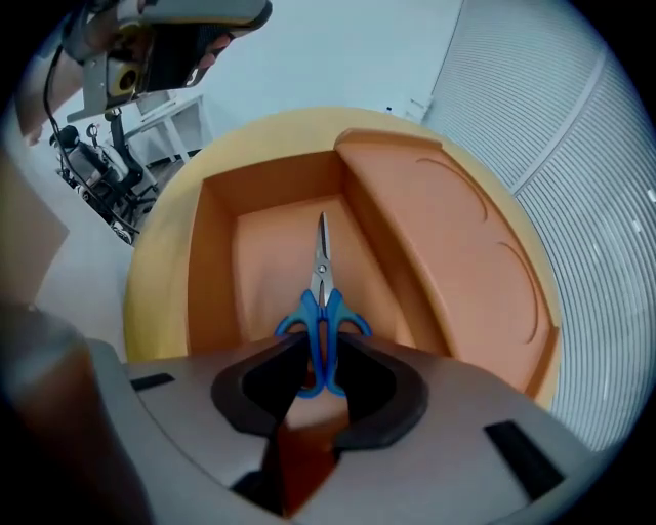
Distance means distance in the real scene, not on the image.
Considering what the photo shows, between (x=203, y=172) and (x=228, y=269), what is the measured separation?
0.192 metres

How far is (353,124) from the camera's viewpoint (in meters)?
0.322

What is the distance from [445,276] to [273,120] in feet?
1.545

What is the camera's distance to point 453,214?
0.105m

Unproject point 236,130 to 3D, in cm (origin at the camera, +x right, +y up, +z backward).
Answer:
(-21.3, 30.1, -26.7)

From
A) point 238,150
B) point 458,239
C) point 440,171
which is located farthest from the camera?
point 238,150

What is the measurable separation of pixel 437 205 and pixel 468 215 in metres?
0.038

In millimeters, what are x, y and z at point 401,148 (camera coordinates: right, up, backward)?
(78, 118, -134)

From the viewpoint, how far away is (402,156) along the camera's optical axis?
12.9 cm

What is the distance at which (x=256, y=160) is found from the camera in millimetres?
210

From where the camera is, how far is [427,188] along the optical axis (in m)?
0.114

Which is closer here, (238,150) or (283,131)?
(238,150)

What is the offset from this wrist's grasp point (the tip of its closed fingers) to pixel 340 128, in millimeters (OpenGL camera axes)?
(37, 359, -191)

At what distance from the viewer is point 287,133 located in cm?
26.2

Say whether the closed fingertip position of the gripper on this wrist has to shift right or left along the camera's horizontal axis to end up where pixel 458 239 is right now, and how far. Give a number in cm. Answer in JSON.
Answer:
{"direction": "right", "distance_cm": 10.5}

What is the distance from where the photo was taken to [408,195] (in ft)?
0.353

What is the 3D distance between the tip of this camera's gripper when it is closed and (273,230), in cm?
11.3

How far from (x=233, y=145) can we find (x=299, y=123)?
0.166 meters

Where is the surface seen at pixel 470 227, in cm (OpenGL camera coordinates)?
(12.1, 2.8, -10.2)

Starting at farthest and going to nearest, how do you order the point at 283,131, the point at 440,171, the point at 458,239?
the point at 283,131 → the point at 440,171 → the point at 458,239

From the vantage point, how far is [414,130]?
38.7 centimetres

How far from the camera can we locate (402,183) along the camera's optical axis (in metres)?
0.113

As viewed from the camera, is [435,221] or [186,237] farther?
[186,237]

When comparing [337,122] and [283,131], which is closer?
[283,131]

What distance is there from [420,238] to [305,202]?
131mm

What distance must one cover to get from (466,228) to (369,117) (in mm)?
509
